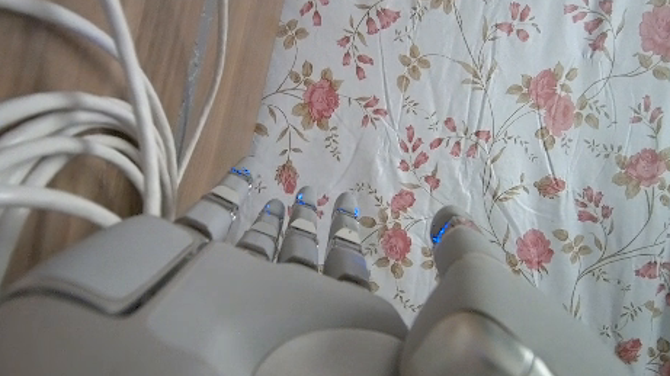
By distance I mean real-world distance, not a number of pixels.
Find the distance between the spot at (400, 180) and the spot at (58, 176).
Best guess: 455 millimeters.
Of the spot at (205, 111) and the spot at (600, 66), which is a longer way from the camera?
That's the spot at (600, 66).
How far back from the lens is the spot at (400, 180)?
Looks like 522 millimeters.
How far is the spot at (58, 176) from me, looking through this camera?
That's 116 millimeters.
